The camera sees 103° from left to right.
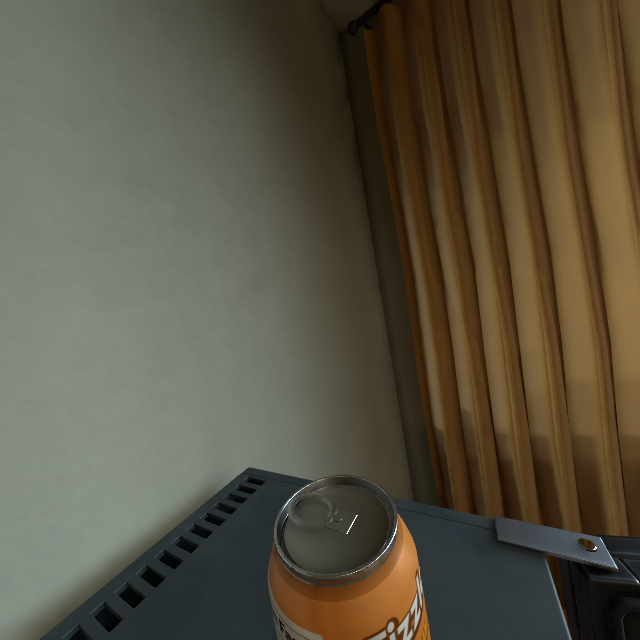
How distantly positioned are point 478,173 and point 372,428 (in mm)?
872

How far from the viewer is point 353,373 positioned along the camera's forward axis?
793 millimetres

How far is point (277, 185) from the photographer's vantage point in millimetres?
594

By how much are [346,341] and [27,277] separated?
0.656 metres

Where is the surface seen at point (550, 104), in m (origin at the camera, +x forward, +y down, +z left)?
(0.679, -0.575, -0.615)

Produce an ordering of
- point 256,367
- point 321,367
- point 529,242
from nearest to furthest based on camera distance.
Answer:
point 256,367 < point 321,367 < point 529,242

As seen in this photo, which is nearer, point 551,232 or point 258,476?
point 258,476

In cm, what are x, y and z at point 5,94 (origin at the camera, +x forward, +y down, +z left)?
(25.1, -22.2, 31.0)

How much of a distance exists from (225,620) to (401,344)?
98.7 cm

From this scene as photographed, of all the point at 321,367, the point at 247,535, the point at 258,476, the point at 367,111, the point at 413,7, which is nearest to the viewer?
the point at 247,535

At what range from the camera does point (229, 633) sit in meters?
0.174

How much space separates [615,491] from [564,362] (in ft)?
1.150

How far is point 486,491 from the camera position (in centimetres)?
85.0

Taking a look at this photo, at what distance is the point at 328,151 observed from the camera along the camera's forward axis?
2.774 ft

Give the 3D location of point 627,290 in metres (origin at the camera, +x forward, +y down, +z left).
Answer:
(0.650, -0.075, -0.785)

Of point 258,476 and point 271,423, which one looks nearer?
point 258,476

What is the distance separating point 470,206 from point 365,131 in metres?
0.561

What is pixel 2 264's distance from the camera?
0.236m

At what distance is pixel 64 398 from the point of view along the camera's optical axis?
0.848 feet

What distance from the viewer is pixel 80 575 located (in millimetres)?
252

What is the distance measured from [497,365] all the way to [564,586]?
711 millimetres

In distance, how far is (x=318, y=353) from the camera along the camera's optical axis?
25.47 inches

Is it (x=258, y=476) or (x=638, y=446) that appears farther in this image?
(x=638, y=446)
